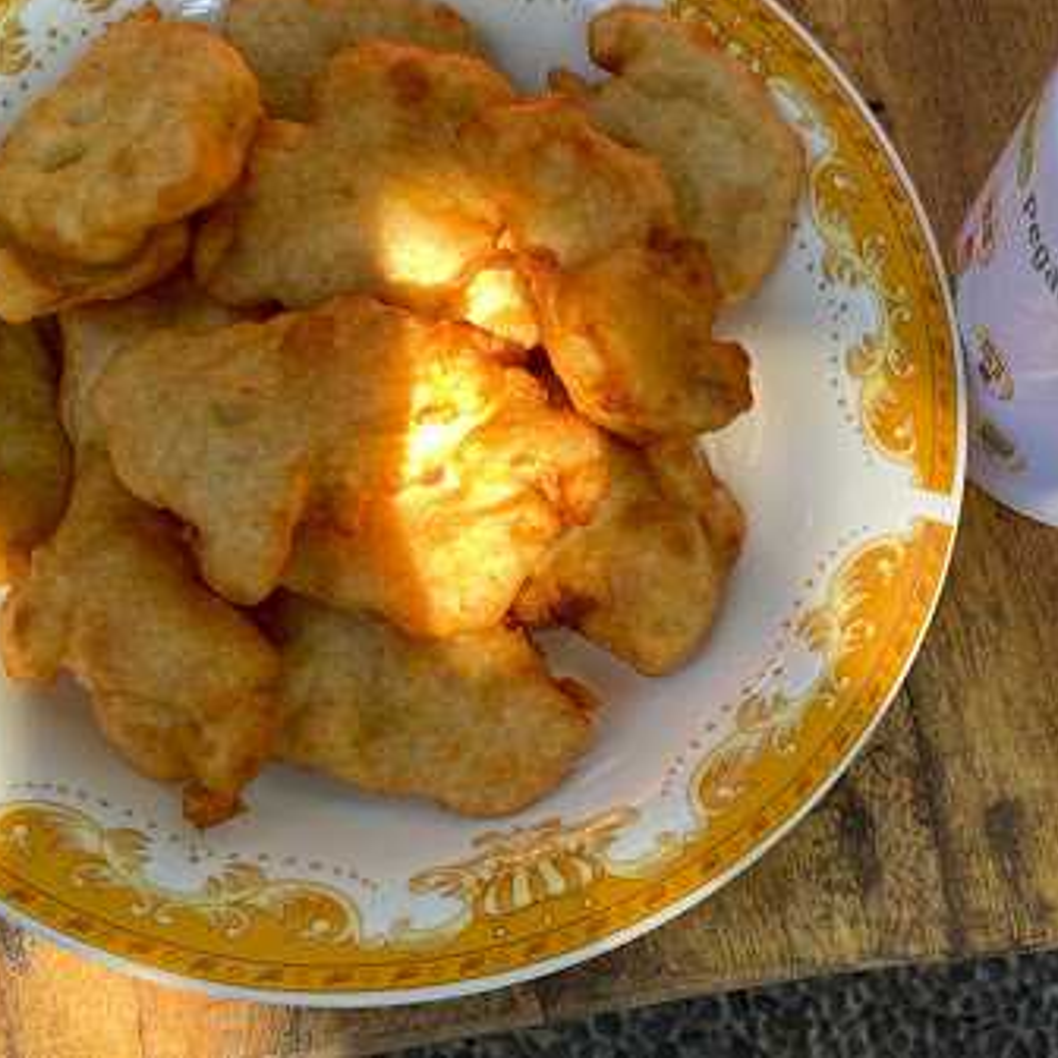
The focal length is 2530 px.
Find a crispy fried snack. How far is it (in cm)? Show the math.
Position in the image: (341, 442)
Opposite edges: (102, 417), (580, 467)
Apparent span = √((580 − 102)² + (467 − 417)²) = 481 px
True span ≈ 9.4 cm
Distance from the camera = focal length × true span ÷ apparent span = 2530 × 9.4 ÷ 481 = 49.4 cm
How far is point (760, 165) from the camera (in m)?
0.531
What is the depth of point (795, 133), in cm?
53.5
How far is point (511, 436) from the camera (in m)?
0.496
